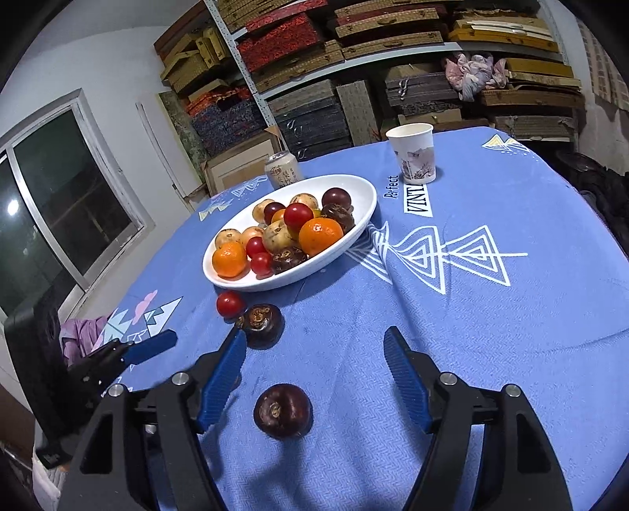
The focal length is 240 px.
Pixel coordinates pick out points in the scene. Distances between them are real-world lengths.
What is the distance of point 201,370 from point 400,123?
1374 millimetres

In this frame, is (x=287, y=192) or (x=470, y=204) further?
(x=287, y=192)

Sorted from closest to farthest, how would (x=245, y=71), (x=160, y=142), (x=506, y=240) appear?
1. (x=506, y=240)
2. (x=245, y=71)
3. (x=160, y=142)

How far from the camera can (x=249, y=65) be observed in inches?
36.72

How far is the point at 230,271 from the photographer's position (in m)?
0.288

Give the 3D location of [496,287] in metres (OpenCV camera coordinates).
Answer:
(0.152, 0.016, 0.163)

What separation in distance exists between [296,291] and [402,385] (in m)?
0.181

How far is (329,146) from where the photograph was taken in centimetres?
130.2

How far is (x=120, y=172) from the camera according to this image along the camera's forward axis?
1.013 metres

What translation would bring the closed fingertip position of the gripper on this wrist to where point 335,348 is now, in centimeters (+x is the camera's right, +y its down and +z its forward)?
(1.5, 2.9, 6.0)

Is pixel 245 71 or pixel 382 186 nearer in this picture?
pixel 382 186

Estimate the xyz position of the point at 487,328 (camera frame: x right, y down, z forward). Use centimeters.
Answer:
(12.8, 4.4, 14.4)

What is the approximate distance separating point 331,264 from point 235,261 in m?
0.118

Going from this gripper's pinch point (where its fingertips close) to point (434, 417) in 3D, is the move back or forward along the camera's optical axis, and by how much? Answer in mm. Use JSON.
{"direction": "back", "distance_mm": 70}

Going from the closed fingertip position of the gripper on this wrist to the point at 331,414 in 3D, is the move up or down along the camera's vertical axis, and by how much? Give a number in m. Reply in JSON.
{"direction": "down", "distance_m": 0.066}

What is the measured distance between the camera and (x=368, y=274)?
237 millimetres

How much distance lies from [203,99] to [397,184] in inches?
65.88

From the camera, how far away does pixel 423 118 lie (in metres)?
0.990

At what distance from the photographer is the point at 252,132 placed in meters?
1.368

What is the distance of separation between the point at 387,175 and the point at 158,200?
1.464m

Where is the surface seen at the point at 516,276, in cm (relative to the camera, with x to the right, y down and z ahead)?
(17.6, 0.8, 15.9)

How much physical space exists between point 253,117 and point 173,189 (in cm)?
70.6

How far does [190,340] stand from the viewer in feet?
0.859

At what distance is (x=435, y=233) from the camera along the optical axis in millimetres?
238

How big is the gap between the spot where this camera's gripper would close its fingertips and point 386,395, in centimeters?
7.0

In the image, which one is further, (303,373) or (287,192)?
(287,192)

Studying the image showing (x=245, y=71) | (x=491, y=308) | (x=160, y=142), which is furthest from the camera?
(x=160, y=142)
